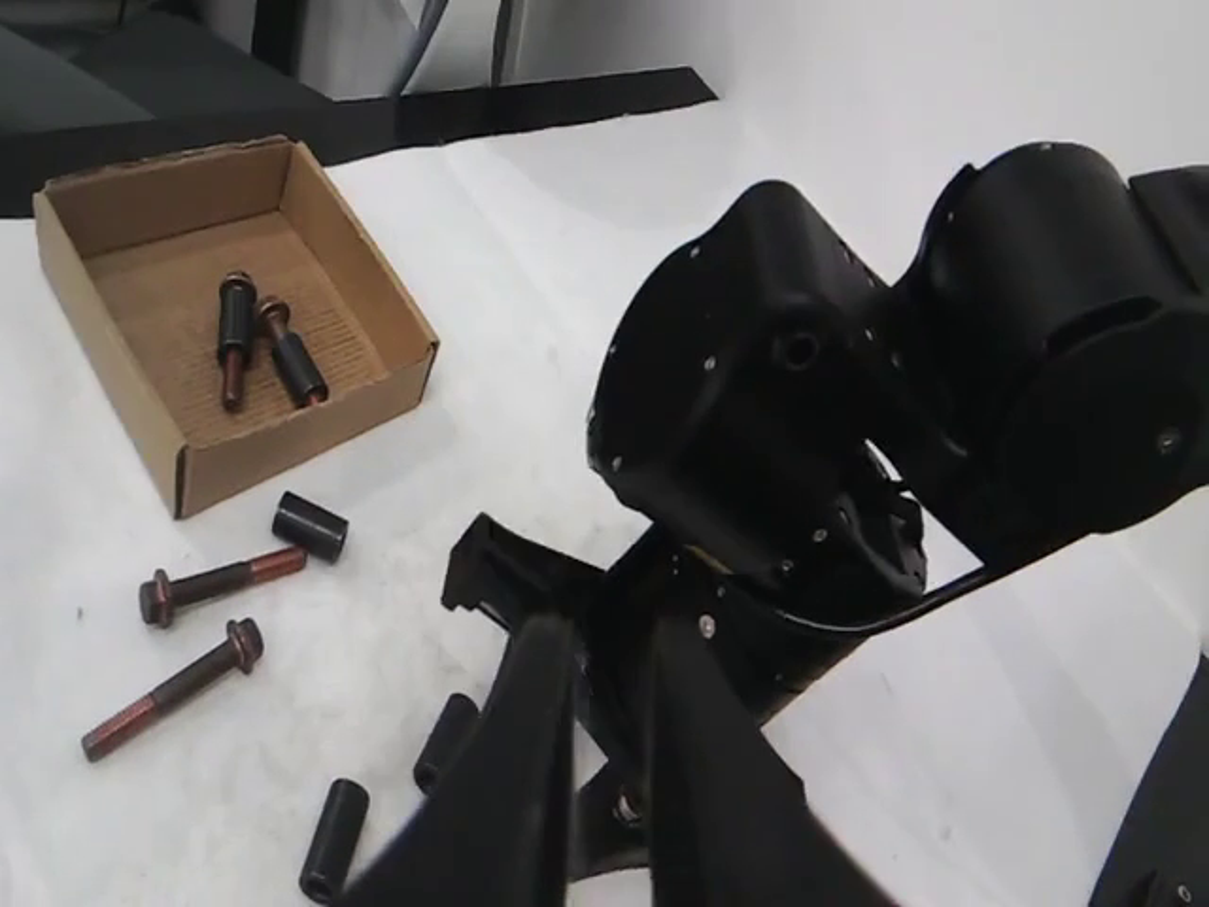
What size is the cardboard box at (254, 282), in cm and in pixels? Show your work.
Real span ≈ 14.6 cm
Endpoints: (93, 363), (362, 229)
Span in pixels = √((362 − 93)² + (363 − 229)²) = 301 px
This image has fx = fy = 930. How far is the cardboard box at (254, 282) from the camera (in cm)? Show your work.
Distance from the camera = focal length × real span ÷ span in pixels = 930 × 14.6 ÷ 301 = 45.1 cm
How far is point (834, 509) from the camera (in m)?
0.24
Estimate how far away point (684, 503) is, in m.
0.23
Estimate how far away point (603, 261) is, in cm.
62.6
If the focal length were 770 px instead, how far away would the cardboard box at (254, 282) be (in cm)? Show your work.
Distance from the camera = focal length × real span ÷ span in pixels = 770 × 14.6 ÷ 301 = 37.3 cm
